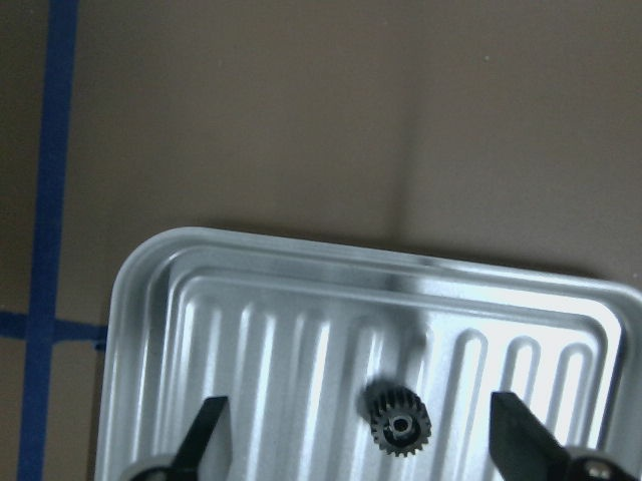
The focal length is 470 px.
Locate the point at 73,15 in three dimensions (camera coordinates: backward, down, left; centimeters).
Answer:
(-16.0, -7.8, 8.6)

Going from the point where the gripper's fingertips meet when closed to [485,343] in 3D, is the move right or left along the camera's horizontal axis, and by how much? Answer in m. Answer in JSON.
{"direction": "right", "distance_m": 0.048}

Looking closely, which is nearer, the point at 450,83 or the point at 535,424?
the point at 535,424

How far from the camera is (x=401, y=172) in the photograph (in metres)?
0.17

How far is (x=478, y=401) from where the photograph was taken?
175mm

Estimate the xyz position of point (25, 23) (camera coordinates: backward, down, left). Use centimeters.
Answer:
(-16.0, -7.5, 10.3)

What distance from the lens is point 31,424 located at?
0.18 m

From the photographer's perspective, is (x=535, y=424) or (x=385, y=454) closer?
(x=535, y=424)

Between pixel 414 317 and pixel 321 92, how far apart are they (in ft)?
0.29

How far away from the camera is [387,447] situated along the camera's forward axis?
0.16 m

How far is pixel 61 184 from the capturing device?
0.17m

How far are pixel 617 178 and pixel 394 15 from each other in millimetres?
99

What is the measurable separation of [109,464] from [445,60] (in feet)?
0.61

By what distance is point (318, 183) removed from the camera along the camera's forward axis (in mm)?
167

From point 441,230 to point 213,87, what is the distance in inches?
3.78

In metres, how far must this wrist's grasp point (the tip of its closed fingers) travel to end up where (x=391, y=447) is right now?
0.02

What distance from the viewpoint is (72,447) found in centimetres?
17.7

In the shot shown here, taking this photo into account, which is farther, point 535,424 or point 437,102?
point 437,102

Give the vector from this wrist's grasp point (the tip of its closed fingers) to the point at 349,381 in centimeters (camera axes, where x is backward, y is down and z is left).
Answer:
(-1.3, -0.5, 0.2)

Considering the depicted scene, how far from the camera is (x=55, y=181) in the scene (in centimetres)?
16.6

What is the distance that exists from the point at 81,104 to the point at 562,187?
6.84 inches

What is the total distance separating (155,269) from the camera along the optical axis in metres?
0.16

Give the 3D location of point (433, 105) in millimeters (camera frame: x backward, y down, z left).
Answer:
(-165, -48, -39)

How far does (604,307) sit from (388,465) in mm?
100

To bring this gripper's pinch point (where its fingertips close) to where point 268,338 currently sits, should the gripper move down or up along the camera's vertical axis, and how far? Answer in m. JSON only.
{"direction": "up", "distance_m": 0.022}
